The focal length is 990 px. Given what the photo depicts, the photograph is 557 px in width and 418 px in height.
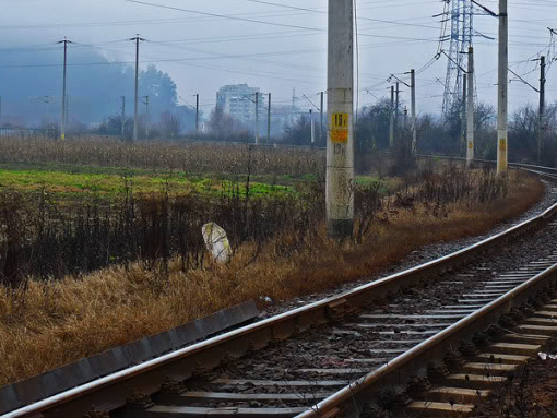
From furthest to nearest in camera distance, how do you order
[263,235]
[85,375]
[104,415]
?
[263,235] → [85,375] → [104,415]

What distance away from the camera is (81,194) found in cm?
2925

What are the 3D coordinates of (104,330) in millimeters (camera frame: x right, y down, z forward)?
(-1506, 1045, 8733)

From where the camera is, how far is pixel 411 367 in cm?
754

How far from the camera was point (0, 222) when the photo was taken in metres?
11.5

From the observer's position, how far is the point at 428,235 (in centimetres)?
1855

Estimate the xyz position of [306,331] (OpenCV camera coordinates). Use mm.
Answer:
(263, 1136, 9311)

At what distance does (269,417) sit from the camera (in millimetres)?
6354

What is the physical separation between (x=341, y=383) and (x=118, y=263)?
6.41 meters

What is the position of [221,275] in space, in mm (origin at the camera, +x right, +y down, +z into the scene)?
(-675, 784, 11833)

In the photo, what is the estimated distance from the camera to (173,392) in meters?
7.10

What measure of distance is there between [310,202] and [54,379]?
46.8 ft

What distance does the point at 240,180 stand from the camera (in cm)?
3721

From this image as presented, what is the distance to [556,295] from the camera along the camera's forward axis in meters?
12.1

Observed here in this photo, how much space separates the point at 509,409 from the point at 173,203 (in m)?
10.1

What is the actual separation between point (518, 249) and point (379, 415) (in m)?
11.8

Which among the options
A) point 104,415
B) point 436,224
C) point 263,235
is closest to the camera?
point 104,415

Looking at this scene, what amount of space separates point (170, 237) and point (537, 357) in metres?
6.60

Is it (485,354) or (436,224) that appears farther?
(436,224)

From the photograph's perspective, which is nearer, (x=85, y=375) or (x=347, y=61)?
(x=85, y=375)

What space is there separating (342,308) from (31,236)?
21.3ft

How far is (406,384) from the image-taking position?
7.30m

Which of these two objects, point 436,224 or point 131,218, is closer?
point 131,218
